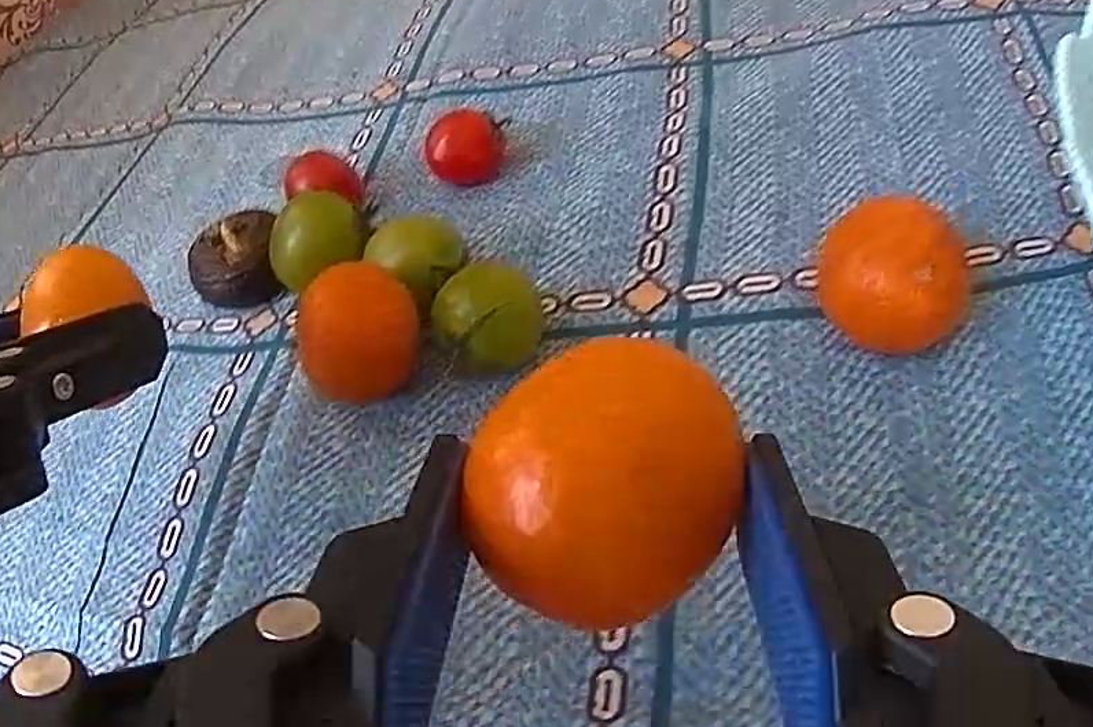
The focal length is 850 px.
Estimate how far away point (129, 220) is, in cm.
31.5
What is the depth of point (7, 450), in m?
0.103
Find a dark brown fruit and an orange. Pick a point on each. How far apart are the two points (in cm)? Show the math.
Dark brown fruit: at (229, 262), depth ~ 25.8 cm
Orange: at (603, 479), depth ~ 10.2 cm
Offset across the image ~ 12.3 cm
Depth offset = 25.8 - 10.2 = 15.6 cm
Straight-line distance = sqrt(offset across the image**2 + depth offset**2) = sqrt(12.3**2 + 15.6**2) = 19.9 cm
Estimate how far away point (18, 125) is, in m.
0.416
